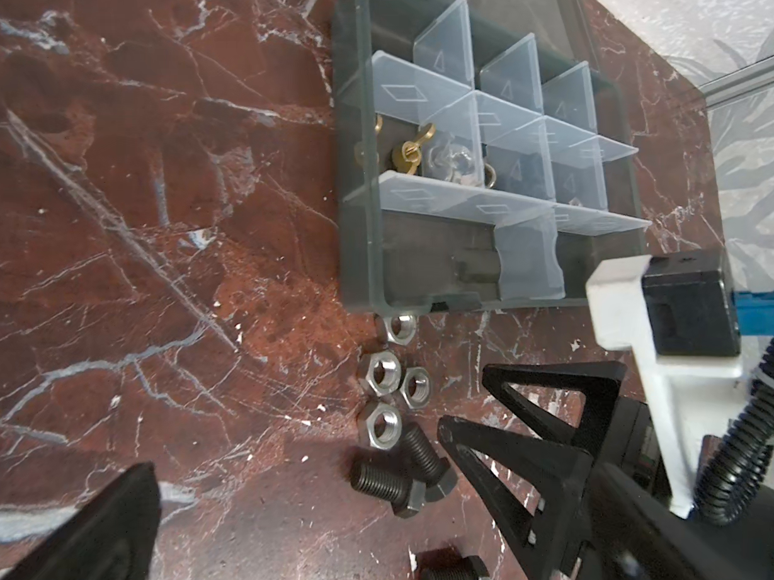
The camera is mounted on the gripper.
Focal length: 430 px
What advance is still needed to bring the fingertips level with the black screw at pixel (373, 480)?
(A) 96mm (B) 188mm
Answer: A
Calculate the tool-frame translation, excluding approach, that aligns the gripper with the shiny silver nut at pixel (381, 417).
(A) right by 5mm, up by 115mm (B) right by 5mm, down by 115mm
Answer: B
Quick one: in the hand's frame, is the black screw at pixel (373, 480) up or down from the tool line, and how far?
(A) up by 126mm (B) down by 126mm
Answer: B
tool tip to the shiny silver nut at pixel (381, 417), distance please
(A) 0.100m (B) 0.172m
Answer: B
